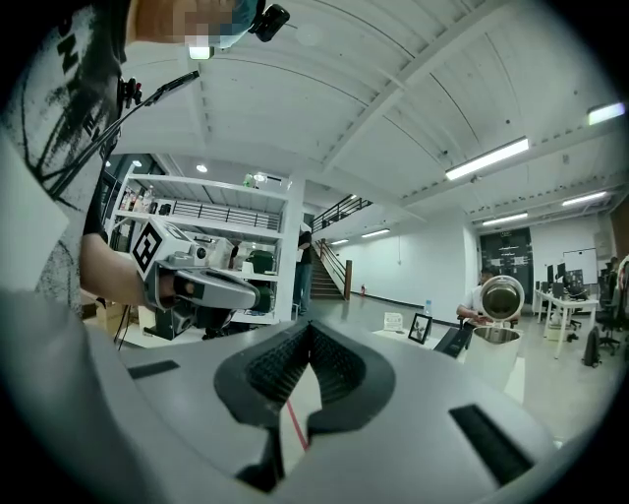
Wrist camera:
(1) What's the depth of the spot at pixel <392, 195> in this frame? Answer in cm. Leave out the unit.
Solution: 295.4
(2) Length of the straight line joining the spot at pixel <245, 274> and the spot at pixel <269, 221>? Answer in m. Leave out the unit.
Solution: 0.980
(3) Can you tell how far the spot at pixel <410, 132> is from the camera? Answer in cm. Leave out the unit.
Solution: 140.3
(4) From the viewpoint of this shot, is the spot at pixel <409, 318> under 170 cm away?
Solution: No
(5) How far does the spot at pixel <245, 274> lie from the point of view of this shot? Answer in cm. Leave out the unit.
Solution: 132.6
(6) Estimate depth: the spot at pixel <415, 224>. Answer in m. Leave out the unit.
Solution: 3.863
